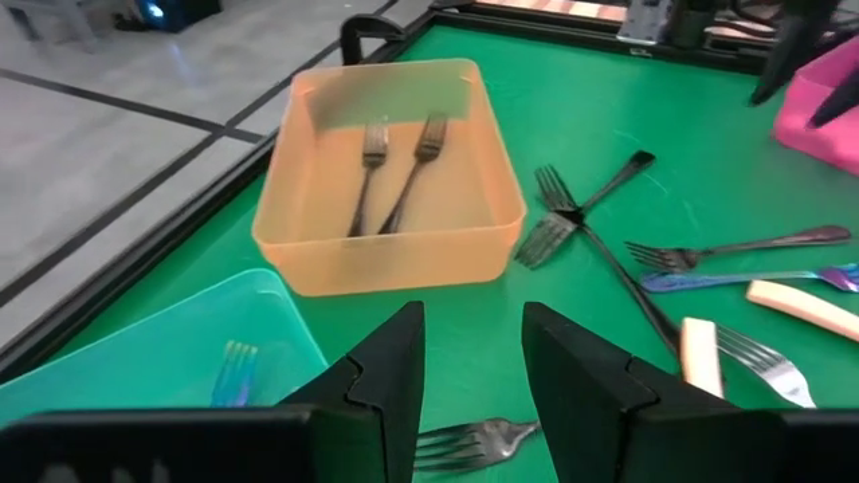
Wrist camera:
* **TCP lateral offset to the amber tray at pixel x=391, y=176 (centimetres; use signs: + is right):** -5.3
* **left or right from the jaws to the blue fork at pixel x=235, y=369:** left
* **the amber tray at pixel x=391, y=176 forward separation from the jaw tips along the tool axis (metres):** 0.328
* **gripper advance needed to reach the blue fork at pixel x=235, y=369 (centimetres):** 13.9
